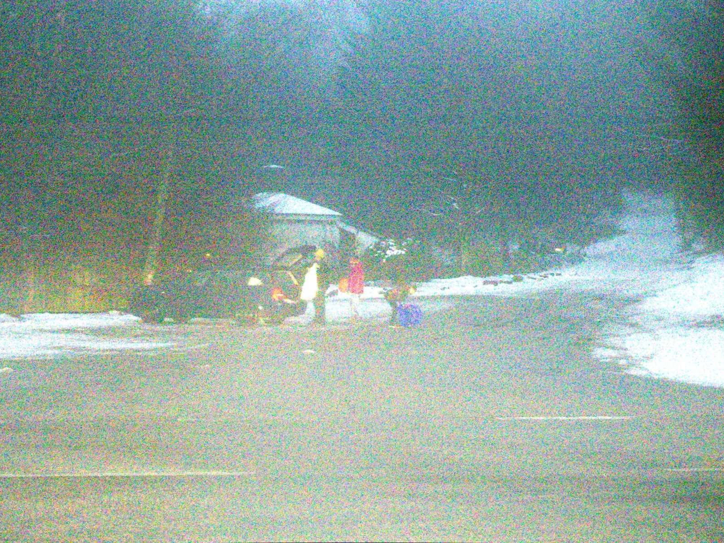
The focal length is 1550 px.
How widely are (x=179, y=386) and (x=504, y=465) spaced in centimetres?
800

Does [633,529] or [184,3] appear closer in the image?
[633,529]

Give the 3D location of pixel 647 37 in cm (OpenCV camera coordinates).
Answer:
(698, -569, 3799)

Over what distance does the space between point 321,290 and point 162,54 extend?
6671mm

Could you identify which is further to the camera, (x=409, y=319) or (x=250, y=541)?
(x=409, y=319)

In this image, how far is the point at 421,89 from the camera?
222 ft

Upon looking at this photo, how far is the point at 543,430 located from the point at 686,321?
82.8 ft

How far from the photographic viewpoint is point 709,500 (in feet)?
32.1

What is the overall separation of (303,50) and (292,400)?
87.6 feet

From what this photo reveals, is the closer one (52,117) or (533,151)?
(52,117)

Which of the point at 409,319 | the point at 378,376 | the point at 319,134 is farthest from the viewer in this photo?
the point at 319,134

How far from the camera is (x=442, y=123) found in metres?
67.4

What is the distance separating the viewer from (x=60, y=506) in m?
9.47

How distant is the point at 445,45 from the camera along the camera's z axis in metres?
66.3

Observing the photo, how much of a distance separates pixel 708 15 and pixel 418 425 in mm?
26946

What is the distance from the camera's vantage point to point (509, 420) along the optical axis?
14.8 metres

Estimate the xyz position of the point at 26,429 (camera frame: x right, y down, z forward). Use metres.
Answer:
(-2.92, 1.37, 13.46)

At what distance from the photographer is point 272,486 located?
33.8 feet

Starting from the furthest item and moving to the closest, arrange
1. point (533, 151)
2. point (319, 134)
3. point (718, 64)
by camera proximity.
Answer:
point (533, 151) → point (319, 134) → point (718, 64)

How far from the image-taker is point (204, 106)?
135 ft

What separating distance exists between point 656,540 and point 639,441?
478 cm

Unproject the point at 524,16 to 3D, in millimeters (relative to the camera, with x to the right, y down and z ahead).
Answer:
(7271, -11332, 69276)

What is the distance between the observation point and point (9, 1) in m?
32.7
